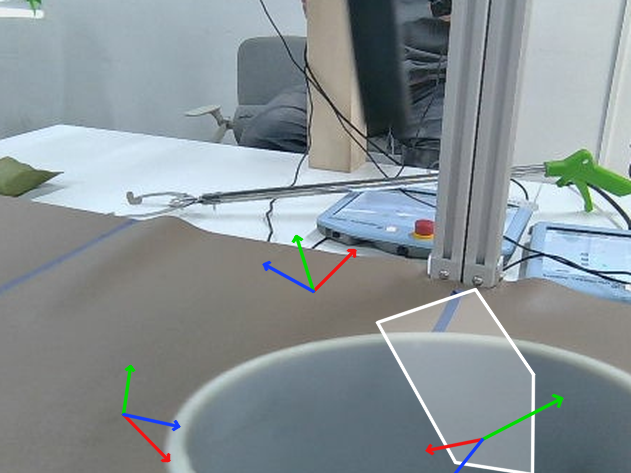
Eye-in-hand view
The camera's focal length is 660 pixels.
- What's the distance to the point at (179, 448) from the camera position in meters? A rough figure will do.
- 0.12 m
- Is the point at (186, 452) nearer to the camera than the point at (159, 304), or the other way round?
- the point at (186, 452)
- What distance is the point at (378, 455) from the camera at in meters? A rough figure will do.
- 0.13 m
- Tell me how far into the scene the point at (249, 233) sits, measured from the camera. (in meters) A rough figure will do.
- 1.02 m
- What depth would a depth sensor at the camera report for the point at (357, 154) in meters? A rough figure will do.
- 1.32 m
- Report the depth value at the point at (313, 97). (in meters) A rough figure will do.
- 1.29 m
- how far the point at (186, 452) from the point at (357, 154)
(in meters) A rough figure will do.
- 1.23 m
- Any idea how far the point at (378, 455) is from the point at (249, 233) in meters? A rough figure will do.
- 0.89 m
